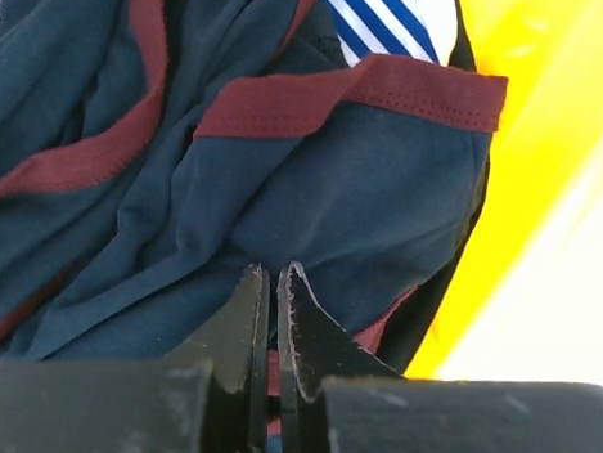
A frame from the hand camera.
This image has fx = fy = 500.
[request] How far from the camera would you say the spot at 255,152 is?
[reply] Depth: 145 mm.
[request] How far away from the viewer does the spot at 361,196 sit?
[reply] It's about 146 mm away.
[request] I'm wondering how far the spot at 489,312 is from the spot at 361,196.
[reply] They're about 60 mm apart.
